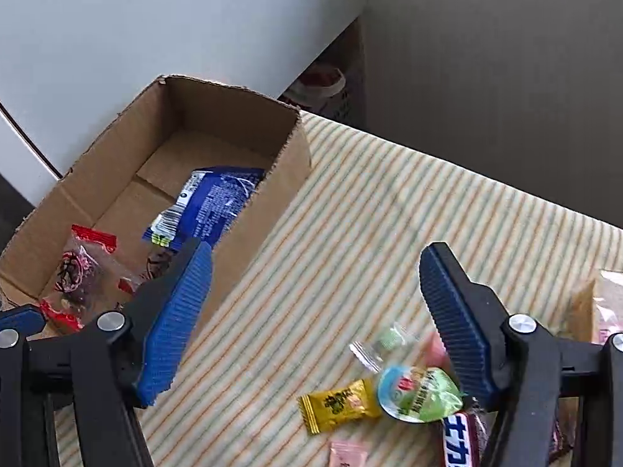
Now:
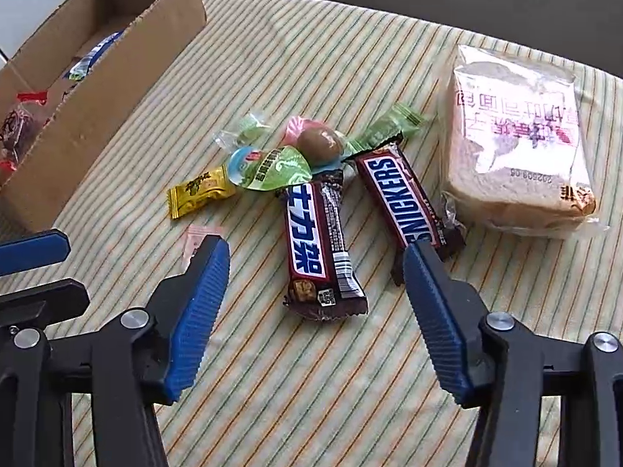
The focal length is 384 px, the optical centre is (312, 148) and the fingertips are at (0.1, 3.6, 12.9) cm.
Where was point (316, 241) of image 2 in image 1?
[468, 464]
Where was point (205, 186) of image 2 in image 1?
[351, 406]
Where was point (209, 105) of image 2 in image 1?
[335, 299]
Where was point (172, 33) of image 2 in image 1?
[282, 196]
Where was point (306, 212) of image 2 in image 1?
[461, 441]
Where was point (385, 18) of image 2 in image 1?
[514, 199]
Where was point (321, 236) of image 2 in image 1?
[473, 460]
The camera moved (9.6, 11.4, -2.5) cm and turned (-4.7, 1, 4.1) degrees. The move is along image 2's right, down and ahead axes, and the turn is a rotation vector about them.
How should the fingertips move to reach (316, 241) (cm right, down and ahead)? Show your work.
In image 1: (468, 464)
Lens distortion: too large to triangulate
Depth ≈ 18.8 cm
Right of the camera = (x - centre x) * depth / focal length = (316 - 312) * 18.8 / 384 = 0.2 cm
Down from the camera = (y - centre y) * depth / focal length = (241 - 148) * 18.8 / 384 = 4.6 cm
Offset = (right, down, depth) - fingertips = (0.2, 4.6, 18.8) - (0.1, 3.6, 12.9) = (0.1, 1.0, 5.9) cm
Between the fingers? no
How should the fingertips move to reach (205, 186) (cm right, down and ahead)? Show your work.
In image 1: (351, 406)
Lens distortion: too large to triangulate
Depth ≈ 22.9 cm
Right of the camera ≈ -6.6 cm
Down from the camera ≈ 2.4 cm
Offset = (right, down, depth) - fingertips = (-6.6, 2.4, 22.9) - (0.1, 3.6, 12.9) = (-6.7, -1.2, 10.0) cm
Between the fingers? no
